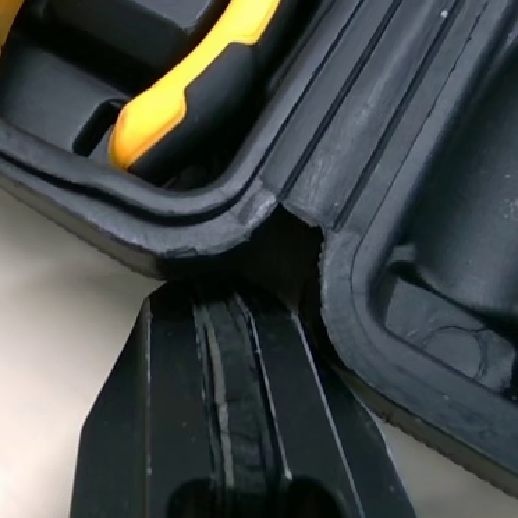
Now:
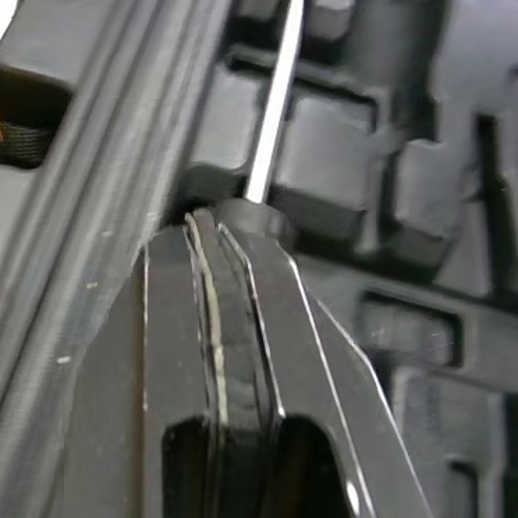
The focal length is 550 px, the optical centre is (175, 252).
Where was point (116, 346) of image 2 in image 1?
on the gripper
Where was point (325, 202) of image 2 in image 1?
out of view
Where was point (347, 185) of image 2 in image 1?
out of view
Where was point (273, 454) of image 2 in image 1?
on the gripper
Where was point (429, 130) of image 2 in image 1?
out of view
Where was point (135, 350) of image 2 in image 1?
on the gripper
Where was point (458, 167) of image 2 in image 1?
out of view
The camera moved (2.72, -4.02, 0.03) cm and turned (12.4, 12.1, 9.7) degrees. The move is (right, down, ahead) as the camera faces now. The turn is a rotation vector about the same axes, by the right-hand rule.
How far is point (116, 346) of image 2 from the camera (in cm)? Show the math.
In image 1: it moves with the camera, so can't triangulate
Estimated depth ≈ 6.6 cm
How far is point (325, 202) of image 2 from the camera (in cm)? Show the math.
In image 1: out of view, so can't triangulate
Estimated depth ≈ 11.8 cm
